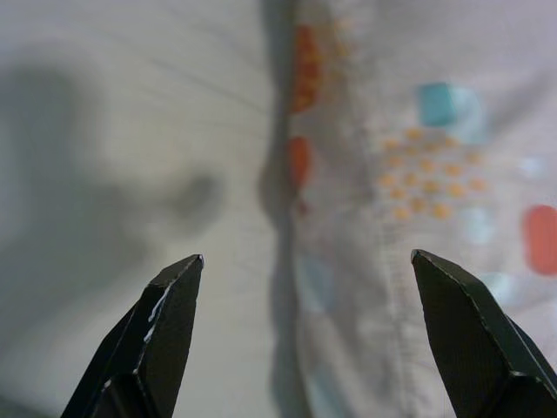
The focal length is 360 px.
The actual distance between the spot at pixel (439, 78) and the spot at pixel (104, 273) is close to 232 mm.
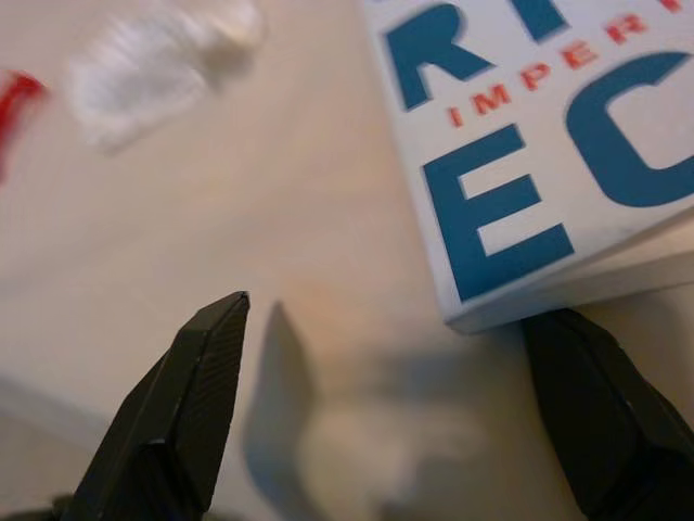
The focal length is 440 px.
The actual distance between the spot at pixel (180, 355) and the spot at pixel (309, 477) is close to 53 mm.
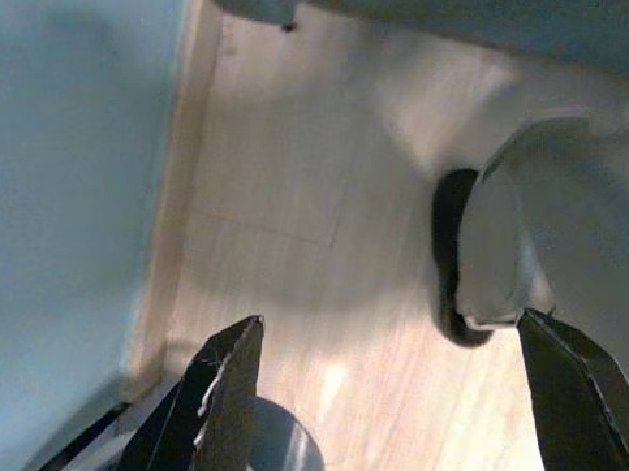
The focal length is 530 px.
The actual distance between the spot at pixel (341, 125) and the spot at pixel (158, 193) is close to 212 mm.
